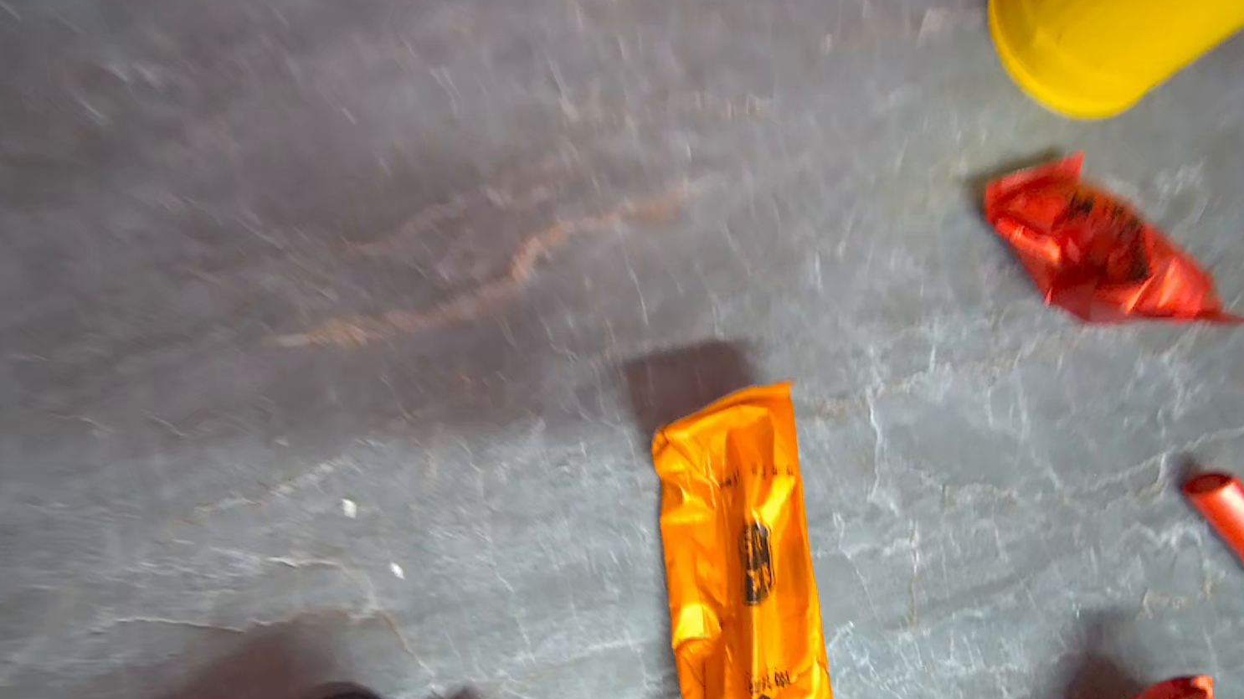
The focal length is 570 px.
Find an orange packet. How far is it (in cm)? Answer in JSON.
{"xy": [746, 607], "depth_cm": 20.2}
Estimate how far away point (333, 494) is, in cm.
21.7
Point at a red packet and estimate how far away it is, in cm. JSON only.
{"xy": [1103, 265], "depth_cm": 22.2}
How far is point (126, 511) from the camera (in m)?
0.210
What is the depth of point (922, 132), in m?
0.257
